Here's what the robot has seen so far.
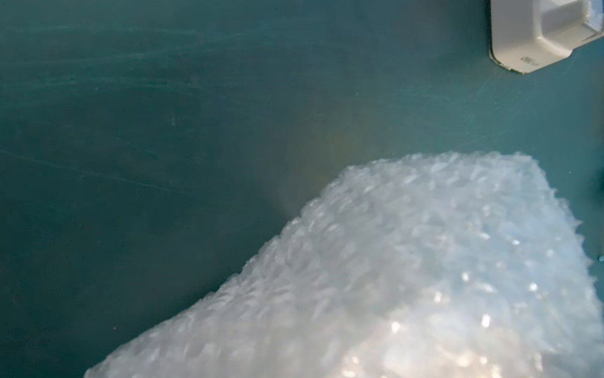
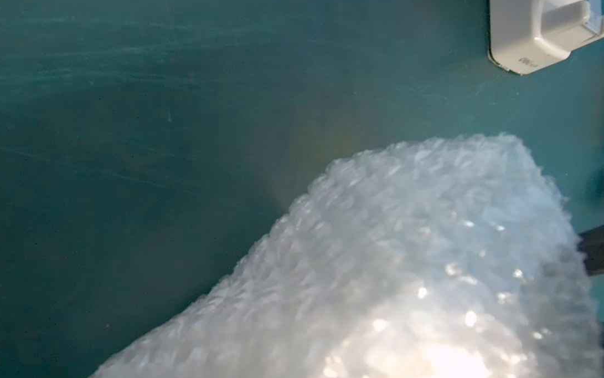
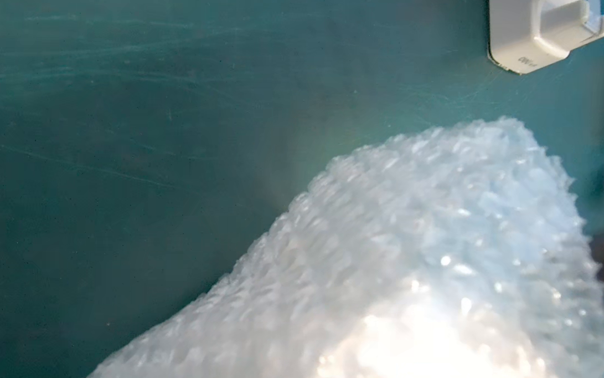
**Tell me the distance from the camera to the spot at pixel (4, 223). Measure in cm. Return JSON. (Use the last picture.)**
{"result_cm": 9.0}

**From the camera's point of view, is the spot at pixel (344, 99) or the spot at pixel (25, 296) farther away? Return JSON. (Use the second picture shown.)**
{"result": "spot at pixel (344, 99)"}

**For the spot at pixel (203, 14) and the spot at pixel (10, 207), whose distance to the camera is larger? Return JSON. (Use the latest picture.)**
{"result": "spot at pixel (203, 14)"}

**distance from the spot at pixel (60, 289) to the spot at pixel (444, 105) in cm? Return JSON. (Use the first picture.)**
{"result_cm": 19.7}

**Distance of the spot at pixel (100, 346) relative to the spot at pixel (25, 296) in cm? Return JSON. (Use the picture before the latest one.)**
{"result_cm": 2.6}

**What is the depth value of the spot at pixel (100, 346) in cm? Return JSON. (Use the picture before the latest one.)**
{"result_cm": 10.4}

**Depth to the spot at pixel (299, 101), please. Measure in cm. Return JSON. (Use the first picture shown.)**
{"result_cm": 15.3}

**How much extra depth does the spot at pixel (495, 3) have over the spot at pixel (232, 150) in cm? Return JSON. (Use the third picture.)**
{"result_cm": 10.2}

